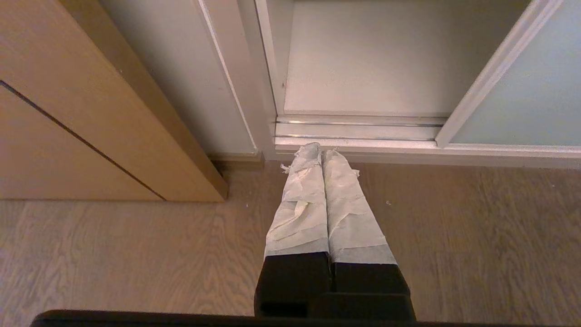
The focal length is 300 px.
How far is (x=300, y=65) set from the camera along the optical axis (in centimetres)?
84.7

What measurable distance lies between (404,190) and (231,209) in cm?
44.5

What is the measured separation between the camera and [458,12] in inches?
35.65

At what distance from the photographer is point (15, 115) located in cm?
42.7

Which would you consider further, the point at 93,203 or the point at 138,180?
the point at 93,203

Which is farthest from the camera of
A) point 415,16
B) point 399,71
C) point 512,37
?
point 415,16

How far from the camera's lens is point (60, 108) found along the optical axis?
40.4 centimetres

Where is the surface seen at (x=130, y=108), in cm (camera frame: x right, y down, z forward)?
(-21.7, -8.0, 39.8)

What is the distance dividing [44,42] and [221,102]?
0.972ft

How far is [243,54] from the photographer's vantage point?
18.20 inches

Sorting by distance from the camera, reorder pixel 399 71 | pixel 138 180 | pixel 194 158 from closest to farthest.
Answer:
pixel 194 158
pixel 138 180
pixel 399 71

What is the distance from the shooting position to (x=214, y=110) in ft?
1.945

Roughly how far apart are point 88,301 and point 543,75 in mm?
1030

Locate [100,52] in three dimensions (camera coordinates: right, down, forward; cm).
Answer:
(-20.1, -12.1, 30.9)

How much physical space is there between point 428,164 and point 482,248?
0.234 metres

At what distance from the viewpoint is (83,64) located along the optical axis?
32.5 cm

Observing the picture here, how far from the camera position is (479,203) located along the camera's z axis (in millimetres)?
730

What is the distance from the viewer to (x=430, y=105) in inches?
30.27

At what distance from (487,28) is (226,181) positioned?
885mm

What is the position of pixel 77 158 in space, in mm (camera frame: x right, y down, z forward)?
(-398, -18, 547)

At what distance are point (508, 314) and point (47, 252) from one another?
3.563ft

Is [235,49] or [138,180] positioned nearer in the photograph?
[235,49]

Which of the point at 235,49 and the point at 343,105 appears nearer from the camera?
the point at 235,49
